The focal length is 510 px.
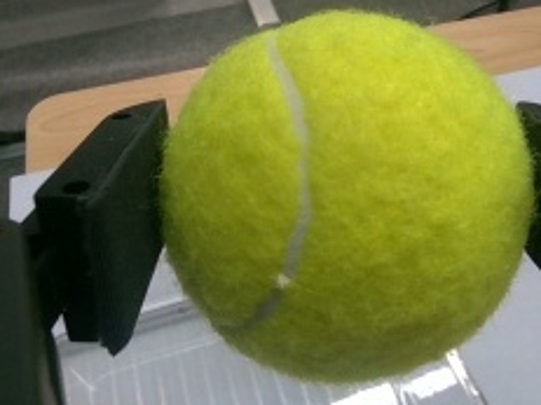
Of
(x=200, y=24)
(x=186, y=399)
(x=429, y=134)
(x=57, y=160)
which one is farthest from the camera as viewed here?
(x=200, y=24)

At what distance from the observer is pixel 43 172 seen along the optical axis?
1.086 feet

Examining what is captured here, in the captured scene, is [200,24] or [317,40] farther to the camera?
[200,24]

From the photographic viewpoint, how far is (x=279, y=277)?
0.081 m

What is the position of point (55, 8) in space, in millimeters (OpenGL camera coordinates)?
(-691, 627, -1654)

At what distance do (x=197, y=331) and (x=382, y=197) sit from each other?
198mm

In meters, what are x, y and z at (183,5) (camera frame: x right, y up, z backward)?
(-0.284, 0.651, -1.673)

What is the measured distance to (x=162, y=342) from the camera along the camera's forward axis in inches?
9.95

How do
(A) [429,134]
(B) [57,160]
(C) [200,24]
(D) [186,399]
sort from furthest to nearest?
(C) [200,24] → (B) [57,160] → (D) [186,399] → (A) [429,134]

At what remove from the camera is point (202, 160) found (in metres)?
0.087

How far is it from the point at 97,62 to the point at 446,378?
1468mm

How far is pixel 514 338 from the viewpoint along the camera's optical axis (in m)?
0.248

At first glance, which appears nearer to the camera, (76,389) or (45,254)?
(45,254)

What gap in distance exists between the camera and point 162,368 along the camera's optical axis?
0.804ft

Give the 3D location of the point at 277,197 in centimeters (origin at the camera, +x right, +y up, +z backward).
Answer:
(0.1, 0.1, -7.9)

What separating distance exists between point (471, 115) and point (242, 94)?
3.8 centimetres

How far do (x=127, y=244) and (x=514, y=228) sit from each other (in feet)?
0.218

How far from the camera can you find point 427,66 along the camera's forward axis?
83 millimetres

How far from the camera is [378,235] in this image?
0.250 feet

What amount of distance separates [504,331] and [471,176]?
0.203m

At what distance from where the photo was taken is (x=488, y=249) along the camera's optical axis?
0.268 feet

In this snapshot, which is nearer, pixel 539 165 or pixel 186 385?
pixel 539 165

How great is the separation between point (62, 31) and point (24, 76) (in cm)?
22.2
